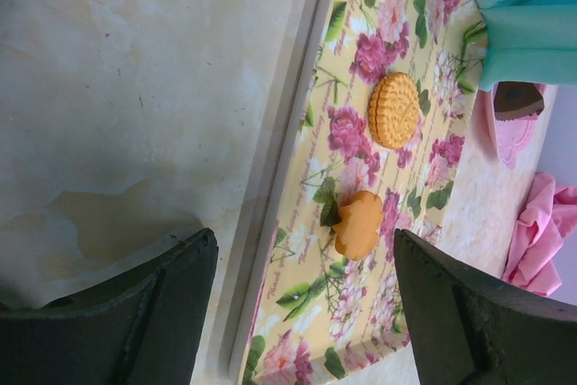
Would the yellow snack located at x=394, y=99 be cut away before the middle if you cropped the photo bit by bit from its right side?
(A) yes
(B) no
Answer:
A
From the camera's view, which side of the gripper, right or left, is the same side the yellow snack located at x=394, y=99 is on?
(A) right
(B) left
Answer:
A
